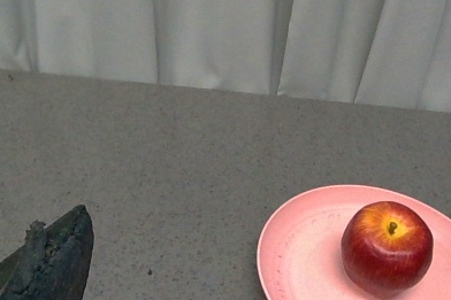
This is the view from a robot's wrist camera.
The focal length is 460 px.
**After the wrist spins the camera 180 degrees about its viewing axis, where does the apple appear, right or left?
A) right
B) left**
B

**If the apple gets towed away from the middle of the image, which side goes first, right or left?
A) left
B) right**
B

